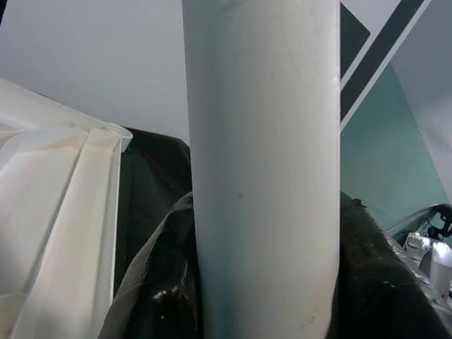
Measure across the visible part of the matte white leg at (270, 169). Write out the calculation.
True span ≈ 3.1 cm
Endpoints: (192, 169), (339, 169)
Apparent span = 339 − 192 = 147 px
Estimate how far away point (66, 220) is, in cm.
27.0
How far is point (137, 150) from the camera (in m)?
0.59
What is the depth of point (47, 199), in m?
0.29
